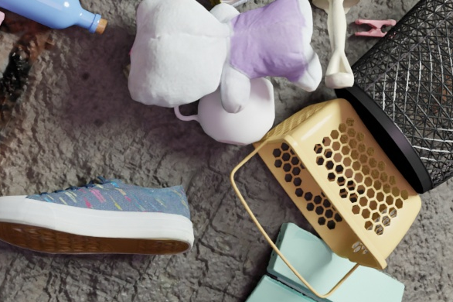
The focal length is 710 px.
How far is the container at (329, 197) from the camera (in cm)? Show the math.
Endpoints: (276, 124), (383, 269)
True span ≈ 21.0 cm
Span in pixels = √((383 − 276)² + (269 − 124)²) = 180 px
Depth = focal length × true span / span in pixels = 710 × 21.0 / 180 = 82.8 cm
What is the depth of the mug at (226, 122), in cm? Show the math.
Endpoints: (177, 118), (273, 88)
True span ≈ 11.8 cm
Span in pixels = √((273 − 177)² + (118 − 88)²) = 101 px
Depth = focal length × true span / span in pixels = 710 × 11.8 / 101 = 83.0 cm
